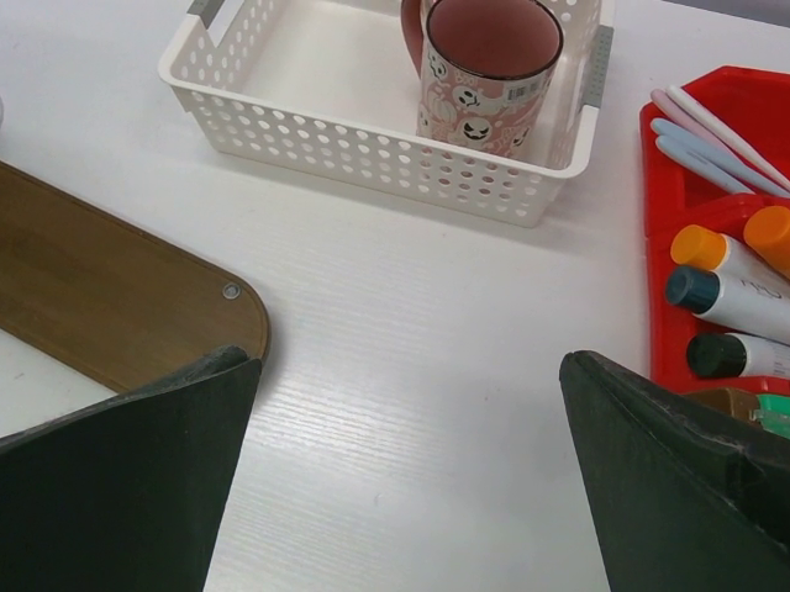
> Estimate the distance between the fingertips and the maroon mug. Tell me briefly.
About 9.7 inches.
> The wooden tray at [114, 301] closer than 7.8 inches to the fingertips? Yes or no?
No
